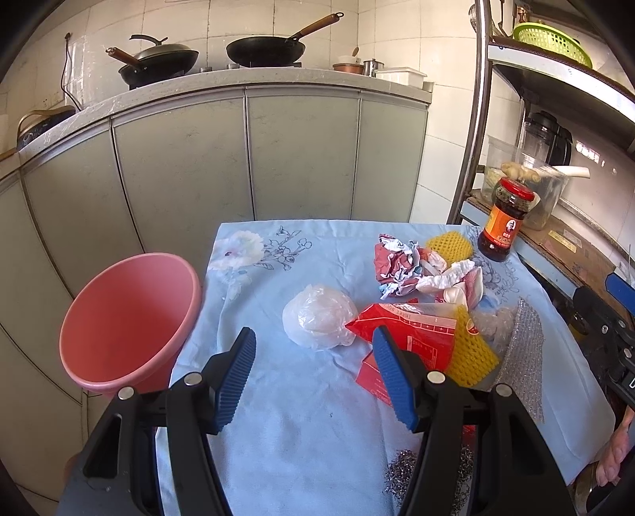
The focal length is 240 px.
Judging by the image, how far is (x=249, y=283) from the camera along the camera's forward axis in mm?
276

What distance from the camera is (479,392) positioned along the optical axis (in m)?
0.068

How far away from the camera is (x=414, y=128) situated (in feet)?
2.805

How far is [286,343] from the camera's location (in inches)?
8.82

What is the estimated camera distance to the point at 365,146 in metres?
0.819

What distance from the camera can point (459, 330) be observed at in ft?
0.684

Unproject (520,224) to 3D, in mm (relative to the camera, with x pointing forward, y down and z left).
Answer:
(290, -72, -330)

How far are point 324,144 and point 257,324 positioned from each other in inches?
27.64

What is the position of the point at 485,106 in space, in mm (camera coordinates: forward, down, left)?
(340, -346, -362)

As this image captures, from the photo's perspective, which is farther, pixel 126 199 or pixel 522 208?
pixel 126 199

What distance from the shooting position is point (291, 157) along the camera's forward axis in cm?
72.8

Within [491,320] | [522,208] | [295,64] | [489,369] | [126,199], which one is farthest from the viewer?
[295,64]

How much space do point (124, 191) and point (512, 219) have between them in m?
0.914

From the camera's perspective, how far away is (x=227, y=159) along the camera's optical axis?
640 mm

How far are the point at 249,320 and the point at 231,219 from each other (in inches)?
23.46

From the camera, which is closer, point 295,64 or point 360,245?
point 360,245

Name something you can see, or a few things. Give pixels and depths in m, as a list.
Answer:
- blue-clothed counter (277, 416): 0.167 m
- white plastic bag (319, 317): 0.192 m
- red wrapper (412, 337): 0.164 m
- pink bin (131, 322): 0.320 m

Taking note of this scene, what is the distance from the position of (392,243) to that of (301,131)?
0.611 meters
